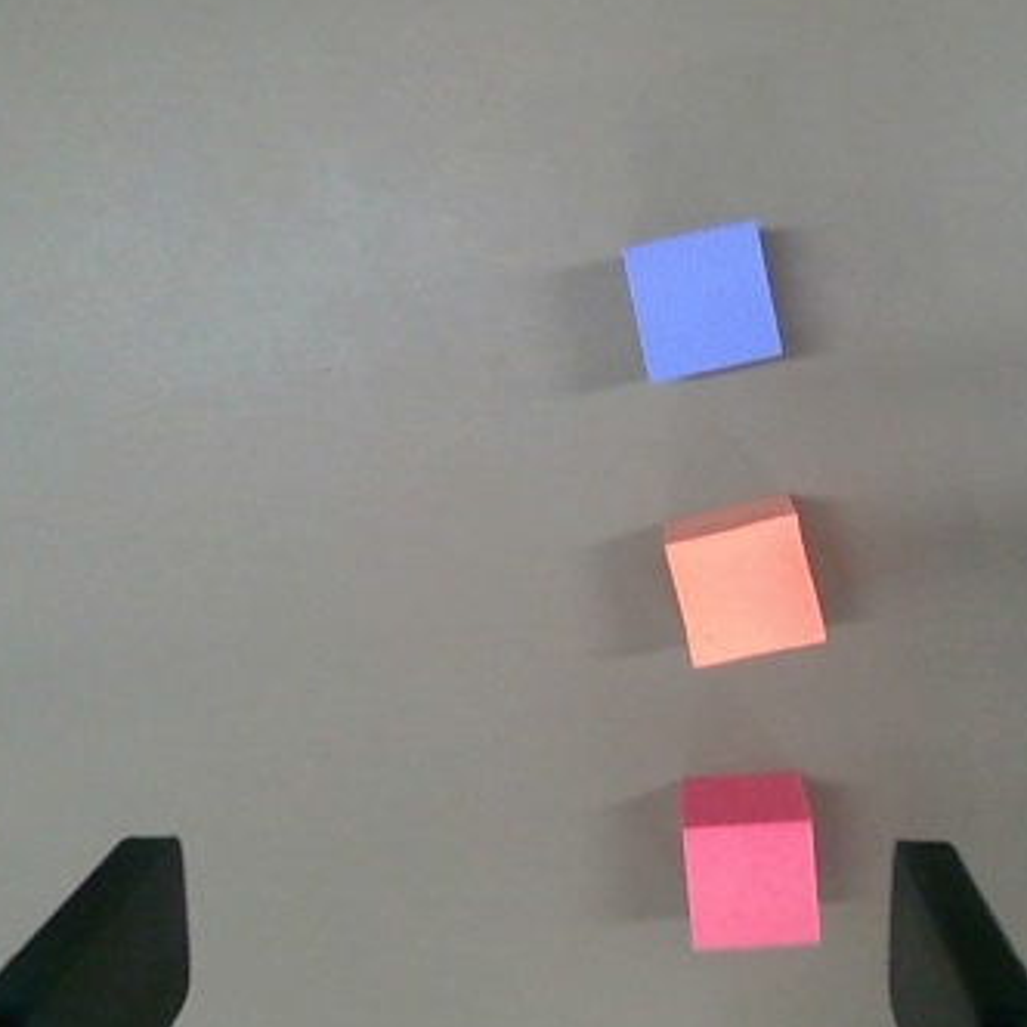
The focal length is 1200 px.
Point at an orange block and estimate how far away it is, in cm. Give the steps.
Pixel: (743, 583)
Edge pixels: (726, 512), (761, 654)
Span in pixels = sqrt((761 - 726)^2 + (654 - 512)^2) = 146 px
Physical span ≈ 6.7 cm
Distance from the camera = focal length * physical span / span in pixels = 1200 * 6.7 / 146 = 55.1 cm
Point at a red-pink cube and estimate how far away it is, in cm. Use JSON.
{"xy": [750, 861], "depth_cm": 56.7}
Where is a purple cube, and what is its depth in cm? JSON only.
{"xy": [706, 301], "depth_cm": 53.0}
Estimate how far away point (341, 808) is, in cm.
63.2
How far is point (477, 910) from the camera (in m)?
0.64
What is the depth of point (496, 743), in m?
0.62
